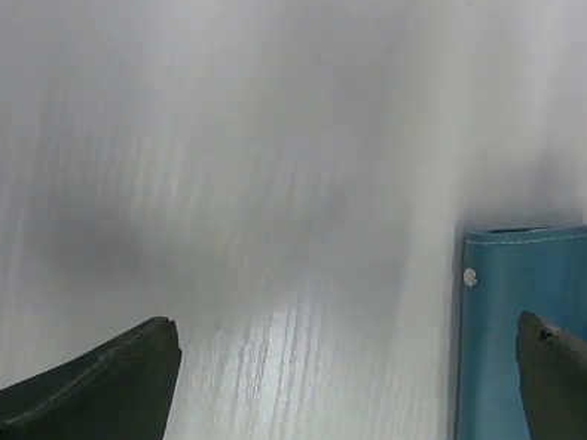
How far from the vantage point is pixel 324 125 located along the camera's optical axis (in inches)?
7.12

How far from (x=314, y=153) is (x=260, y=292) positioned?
4.5 centimetres

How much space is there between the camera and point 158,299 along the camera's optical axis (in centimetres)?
16.6

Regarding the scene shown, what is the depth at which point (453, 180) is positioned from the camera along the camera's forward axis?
20.3 cm

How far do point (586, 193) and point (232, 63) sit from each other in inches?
6.12

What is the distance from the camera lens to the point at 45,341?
0.155m

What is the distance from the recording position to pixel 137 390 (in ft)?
0.400

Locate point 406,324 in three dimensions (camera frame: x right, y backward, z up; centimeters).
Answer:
(4.0, -20.1, -3.7)

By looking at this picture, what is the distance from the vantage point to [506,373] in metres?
0.202

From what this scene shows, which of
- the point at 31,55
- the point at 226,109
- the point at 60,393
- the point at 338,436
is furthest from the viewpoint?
the point at 338,436

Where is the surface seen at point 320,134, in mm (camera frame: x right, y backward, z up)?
(8, -181, 26)

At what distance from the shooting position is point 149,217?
0.534 ft

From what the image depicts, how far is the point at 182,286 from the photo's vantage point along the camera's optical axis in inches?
6.62

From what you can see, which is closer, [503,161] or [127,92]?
[127,92]

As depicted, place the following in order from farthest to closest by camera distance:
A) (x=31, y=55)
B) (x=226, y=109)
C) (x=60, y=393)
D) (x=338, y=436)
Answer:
(x=338, y=436) > (x=226, y=109) > (x=31, y=55) > (x=60, y=393)

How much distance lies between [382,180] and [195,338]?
0.078m

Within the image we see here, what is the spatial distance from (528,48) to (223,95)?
4.65 inches

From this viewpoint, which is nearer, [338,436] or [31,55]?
[31,55]

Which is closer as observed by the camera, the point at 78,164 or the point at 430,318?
the point at 78,164

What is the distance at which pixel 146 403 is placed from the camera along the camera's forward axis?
4.98 inches

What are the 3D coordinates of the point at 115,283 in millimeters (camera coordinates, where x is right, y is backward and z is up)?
(-48, -161, -17)

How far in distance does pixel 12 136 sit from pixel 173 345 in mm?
64

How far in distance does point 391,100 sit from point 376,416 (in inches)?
4.29
